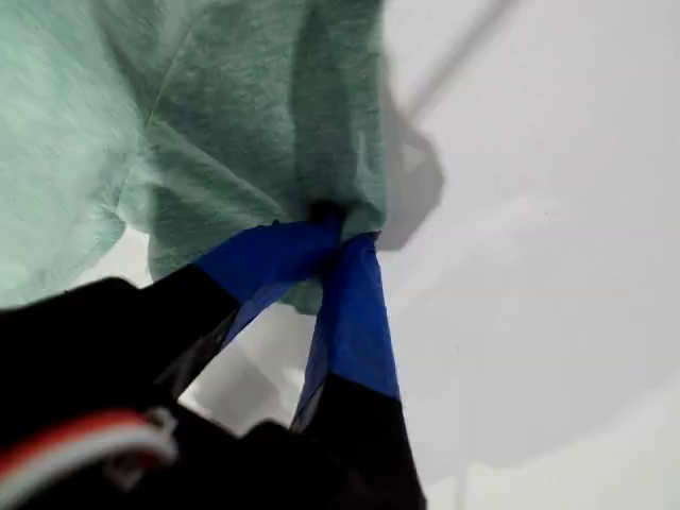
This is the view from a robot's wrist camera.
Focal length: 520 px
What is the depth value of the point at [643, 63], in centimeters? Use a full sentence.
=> From where the picture was taken, the point at [643, 63] is about 11.8 centimeters away.
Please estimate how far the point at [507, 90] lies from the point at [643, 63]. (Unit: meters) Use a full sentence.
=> The distance from the point at [507, 90] to the point at [643, 63] is 0.029 meters.
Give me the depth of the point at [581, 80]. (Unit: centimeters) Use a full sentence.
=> The camera is separated from the point at [581, 80] by 12.3 centimeters.
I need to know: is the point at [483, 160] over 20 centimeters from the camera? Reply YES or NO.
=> NO
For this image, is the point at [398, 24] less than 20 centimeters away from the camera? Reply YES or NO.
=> YES
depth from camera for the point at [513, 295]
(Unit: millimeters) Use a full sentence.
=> The distance from the camera to the point at [513, 295] is 170 millimeters.
